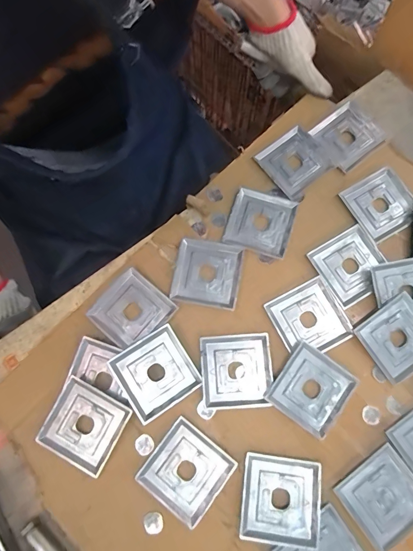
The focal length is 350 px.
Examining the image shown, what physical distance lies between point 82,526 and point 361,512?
0.332 m

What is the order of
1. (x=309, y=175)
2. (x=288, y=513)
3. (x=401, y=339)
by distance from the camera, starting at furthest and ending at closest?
(x=309, y=175), (x=401, y=339), (x=288, y=513)

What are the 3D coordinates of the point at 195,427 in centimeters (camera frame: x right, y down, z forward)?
(-1.4, 18.9, 43.3)

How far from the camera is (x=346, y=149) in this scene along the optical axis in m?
0.521

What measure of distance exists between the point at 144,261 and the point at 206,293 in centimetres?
9.8

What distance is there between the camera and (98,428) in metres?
0.423

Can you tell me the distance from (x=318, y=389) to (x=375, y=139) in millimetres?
376

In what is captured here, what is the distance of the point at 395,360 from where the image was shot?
1.482 feet

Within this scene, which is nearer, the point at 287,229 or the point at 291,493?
the point at 291,493

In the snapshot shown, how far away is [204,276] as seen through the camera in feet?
1.570

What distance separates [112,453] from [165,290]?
211mm

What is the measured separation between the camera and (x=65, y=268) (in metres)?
0.502

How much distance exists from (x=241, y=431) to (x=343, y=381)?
0.143 meters

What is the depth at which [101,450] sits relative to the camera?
1.391 feet

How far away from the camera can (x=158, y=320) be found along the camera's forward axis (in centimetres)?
46.7

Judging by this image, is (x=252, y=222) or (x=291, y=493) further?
(x=252, y=222)

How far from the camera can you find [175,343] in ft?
1.473

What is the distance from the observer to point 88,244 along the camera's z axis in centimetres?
50.0

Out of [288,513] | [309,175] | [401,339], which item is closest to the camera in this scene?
[288,513]

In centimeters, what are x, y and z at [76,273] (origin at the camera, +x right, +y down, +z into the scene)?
(-18.7, -0.3, 50.1)

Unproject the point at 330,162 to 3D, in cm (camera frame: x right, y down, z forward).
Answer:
(18.5, -16.9, 51.8)

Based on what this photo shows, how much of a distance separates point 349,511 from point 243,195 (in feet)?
1.389
